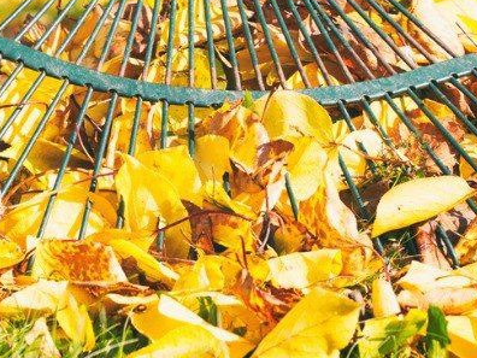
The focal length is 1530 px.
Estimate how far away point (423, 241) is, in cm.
103.6
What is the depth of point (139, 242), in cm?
101.3
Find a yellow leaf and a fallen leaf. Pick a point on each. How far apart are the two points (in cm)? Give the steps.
Yellow leaf: pixel (151, 201), depth: about 102.5 cm
Fallen leaf: pixel (418, 201), depth: about 100.2 cm
Offset in the image plane: about 17.4 cm
Depth offset = 102.5 - 100.2 = 2.3 cm
Total distance = sqrt(offset in the image plane^2 + depth offset^2) = sqrt(17.4^2 + 2.3^2) = 17.6 cm
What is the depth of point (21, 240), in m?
1.039
